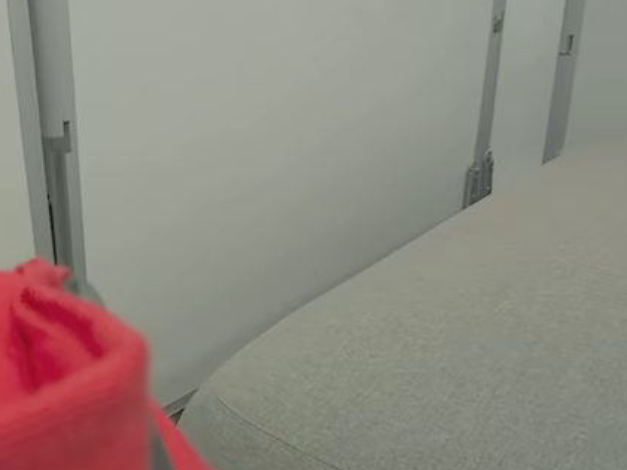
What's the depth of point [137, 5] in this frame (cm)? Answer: 79.3 cm or so.
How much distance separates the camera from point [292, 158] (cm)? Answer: 113.7 cm, roughly.
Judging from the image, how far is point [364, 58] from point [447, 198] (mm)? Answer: Approximately 505 mm.
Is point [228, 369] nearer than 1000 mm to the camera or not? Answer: yes
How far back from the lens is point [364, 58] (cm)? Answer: 124.3 cm.
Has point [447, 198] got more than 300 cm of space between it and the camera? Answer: no
